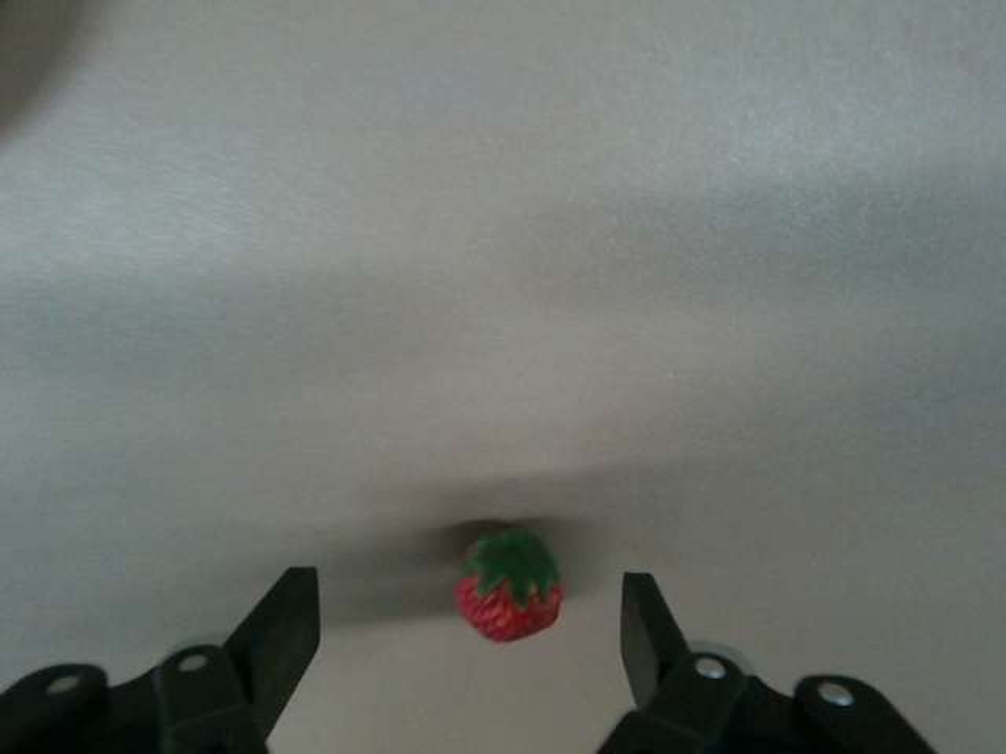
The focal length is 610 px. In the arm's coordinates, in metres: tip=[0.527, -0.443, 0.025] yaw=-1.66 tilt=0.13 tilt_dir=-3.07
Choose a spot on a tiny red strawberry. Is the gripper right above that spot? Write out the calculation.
Tiny red strawberry: at (510, 585)
Where the gripper would land: (471, 594)
Offset right in the image ≈ 0.012 m
Offset up in the image ≈ 0.003 m
Image right, in the arm's axes = (cos(yaw), sin(yaw)) = (cos(-1.66), sin(-1.66)) = (-0.089, -0.996)
Image up, in the arm's axes = (-sin(yaw), cos(yaw)) = (0.996, -0.089)
Move = offset right × image right + offset up × image up = 0.012 × (-0.089, -0.996) + 0.003 × (0.996, -0.089) = (0.002, -0.012) m
New position = tip + move = (0.527, -0.443) + (0.002, -0.012) = (0.529, -0.455) m
Distance to move = √(0.002² + (-0.012)²) = 0.012 m
Lined up (within 0.02 m)? 0.012 < 0.02, so yes
